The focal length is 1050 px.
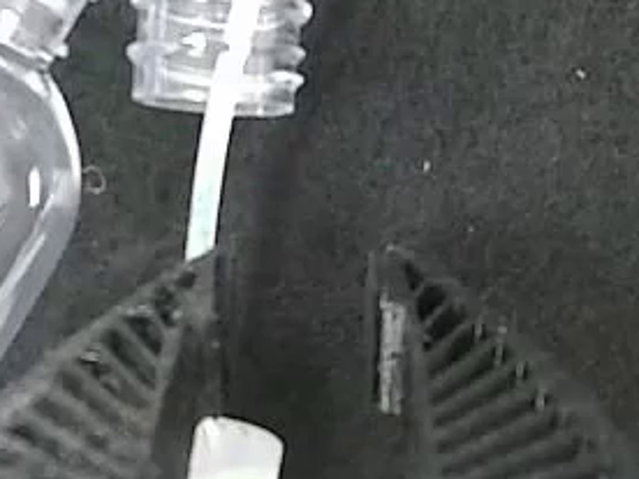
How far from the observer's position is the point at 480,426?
0.104m

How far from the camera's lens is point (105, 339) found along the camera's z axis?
113 millimetres

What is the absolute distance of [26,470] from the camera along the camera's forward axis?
9.8cm

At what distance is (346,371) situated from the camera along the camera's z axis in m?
0.133

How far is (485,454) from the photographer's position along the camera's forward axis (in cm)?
10.1

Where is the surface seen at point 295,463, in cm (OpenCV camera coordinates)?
(-0.3, 2.8, 13.3)

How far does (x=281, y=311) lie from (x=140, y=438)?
3.4 cm

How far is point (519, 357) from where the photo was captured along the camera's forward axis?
111 millimetres

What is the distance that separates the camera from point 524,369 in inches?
4.32

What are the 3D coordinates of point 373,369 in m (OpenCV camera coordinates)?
(0.007, 0.016, 0.133)

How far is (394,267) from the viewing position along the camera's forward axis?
0.419ft

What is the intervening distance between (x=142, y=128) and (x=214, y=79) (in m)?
0.028

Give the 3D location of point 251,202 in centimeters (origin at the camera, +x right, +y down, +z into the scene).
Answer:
(-0.9, -0.5, 13.3)

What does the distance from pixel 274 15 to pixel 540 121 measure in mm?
43

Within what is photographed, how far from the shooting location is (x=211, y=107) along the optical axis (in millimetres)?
108

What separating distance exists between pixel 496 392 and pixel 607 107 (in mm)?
45

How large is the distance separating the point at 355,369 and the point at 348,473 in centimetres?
1.3

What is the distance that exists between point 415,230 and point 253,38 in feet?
0.126
